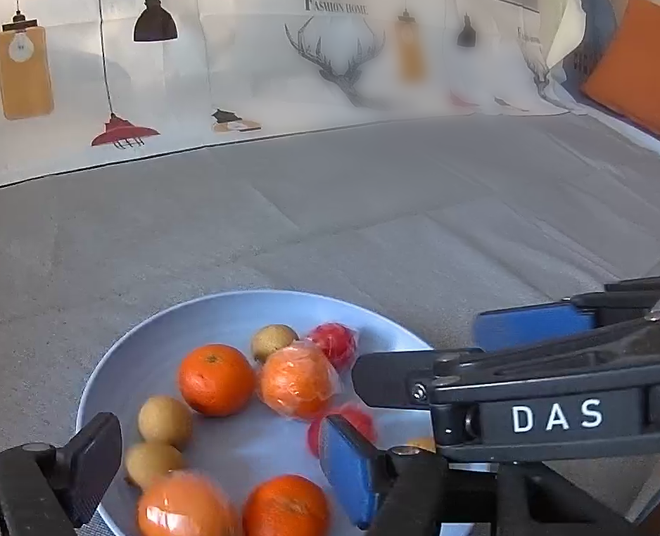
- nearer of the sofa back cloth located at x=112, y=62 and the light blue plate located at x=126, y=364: light blue plate
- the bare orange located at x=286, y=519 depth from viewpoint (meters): 0.188
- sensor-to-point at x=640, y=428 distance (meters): 0.102
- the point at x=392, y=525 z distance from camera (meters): 0.075
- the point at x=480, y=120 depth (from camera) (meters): 0.828
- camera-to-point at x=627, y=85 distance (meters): 1.232
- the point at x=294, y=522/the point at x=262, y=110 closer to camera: point at x=294, y=522
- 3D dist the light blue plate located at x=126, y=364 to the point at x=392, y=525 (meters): 0.208
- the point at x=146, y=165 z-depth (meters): 0.499
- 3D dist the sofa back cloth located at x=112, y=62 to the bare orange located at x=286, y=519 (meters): 0.553
